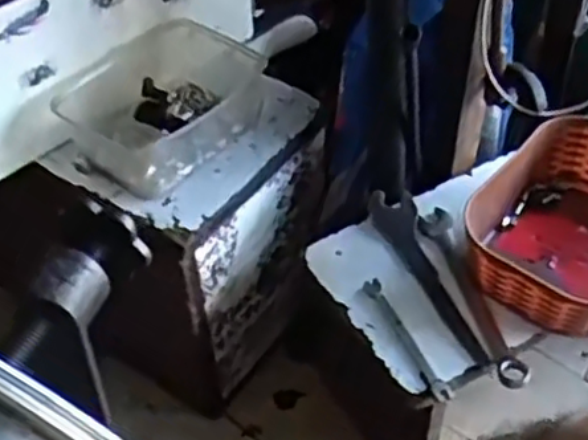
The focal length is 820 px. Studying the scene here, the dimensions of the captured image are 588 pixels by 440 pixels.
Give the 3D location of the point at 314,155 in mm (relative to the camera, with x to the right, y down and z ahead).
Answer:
(21, -65, 835)

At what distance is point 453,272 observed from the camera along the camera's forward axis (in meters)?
0.74

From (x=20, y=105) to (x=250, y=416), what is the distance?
0.42 m

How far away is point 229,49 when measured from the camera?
797 millimetres

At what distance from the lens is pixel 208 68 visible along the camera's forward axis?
2.690ft

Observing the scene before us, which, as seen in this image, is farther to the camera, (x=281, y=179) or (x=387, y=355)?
(x=281, y=179)

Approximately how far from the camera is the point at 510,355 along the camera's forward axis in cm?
70.0

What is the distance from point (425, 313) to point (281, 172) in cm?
20.1

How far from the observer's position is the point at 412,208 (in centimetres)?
81.3

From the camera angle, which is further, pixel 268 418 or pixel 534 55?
pixel 534 55

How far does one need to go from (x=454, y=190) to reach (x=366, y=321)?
0.593 feet

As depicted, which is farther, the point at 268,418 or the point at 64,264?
the point at 268,418

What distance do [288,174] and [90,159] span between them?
0.618ft

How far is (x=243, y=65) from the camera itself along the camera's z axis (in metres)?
0.81

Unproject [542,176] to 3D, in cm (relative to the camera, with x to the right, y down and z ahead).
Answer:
(25.3, -4.4, 82.9)

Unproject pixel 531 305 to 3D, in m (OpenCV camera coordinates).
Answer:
(0.200, 0.072, 0.684)

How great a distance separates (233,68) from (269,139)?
0.259 ft

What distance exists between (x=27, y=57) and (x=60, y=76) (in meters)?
0.04

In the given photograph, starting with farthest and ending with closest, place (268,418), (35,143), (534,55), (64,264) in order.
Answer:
(534,55) > (268,418) > (35,143) > (64,264)

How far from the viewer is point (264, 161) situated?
2.572 feet

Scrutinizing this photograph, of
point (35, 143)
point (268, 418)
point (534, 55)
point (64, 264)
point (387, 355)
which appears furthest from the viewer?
point (534, 55)

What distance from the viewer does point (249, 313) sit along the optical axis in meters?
0.88

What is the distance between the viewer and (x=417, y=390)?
678mm
